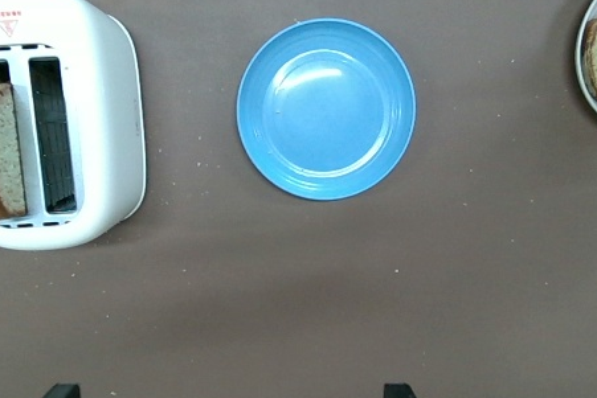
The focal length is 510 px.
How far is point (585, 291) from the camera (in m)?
0.643
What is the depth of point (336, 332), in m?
0.634
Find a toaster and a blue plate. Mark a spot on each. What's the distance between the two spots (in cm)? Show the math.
Toaster: at (31, 36), depth ≈ 40.9 cm
Blue plate: at (324, 109), depth ≈ 58.3 cm
Difference in the image plane ≈ 25.7 cm
Depth difference = 58.3 - 40.9 = 17.4 cm
Straight-line distance = sqrt(difference in the image plane^2 + depth difference^2) = sqrt(25.7^2 + 17.4^2) = 31.0 cm
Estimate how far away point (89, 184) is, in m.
0.430
